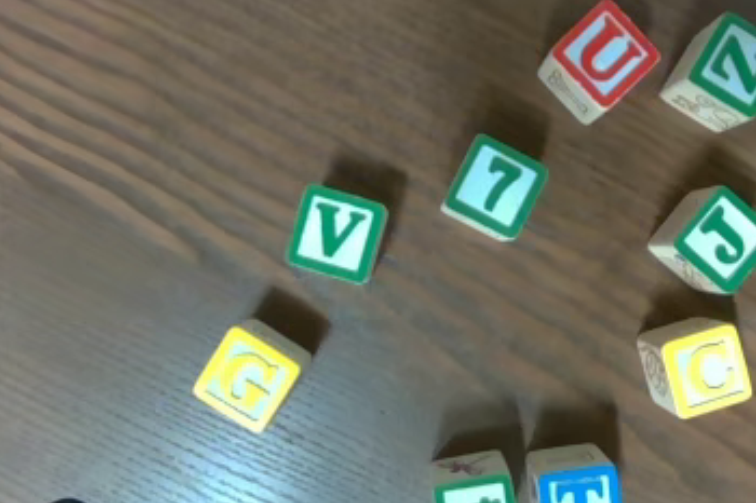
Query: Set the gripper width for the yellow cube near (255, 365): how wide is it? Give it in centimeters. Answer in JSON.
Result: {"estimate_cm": 3.0}
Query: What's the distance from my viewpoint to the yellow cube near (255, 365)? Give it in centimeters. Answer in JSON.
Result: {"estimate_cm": 25.6}
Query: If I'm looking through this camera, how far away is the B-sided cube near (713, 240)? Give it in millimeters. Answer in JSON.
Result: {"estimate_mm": 260}
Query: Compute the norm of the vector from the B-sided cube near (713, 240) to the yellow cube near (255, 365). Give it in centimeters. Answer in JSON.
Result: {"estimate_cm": 17.5}
